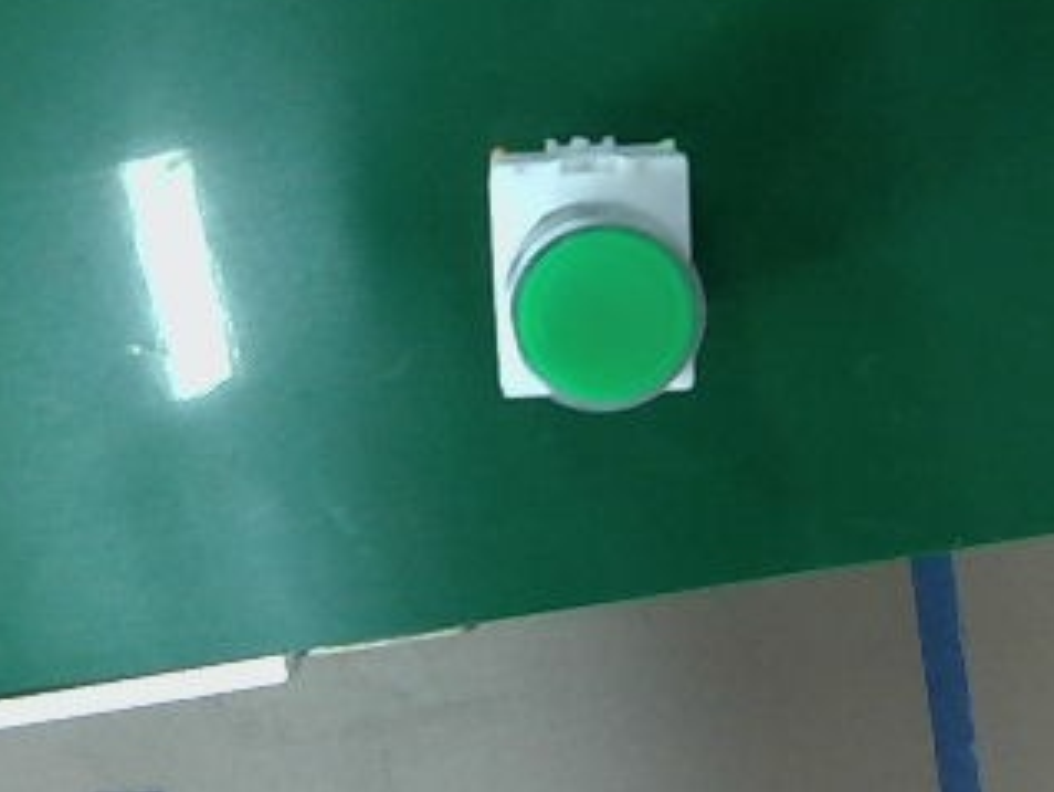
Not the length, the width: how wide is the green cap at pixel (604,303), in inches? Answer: 1.0 inches.
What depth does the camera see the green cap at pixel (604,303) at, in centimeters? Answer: 21.7 centimeters.
